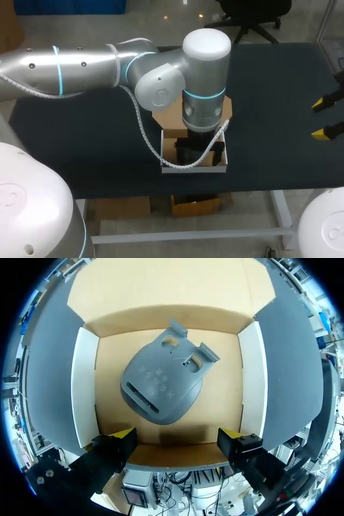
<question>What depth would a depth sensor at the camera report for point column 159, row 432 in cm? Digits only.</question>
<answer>12.6</answer>
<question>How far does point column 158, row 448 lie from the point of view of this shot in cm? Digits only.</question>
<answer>12.1</answer>
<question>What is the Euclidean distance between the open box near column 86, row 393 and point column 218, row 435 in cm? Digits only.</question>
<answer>15.9</answer>
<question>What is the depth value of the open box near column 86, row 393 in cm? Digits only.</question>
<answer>10.7</answer>
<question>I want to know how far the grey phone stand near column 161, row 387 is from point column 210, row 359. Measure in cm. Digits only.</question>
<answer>5.4</answer>
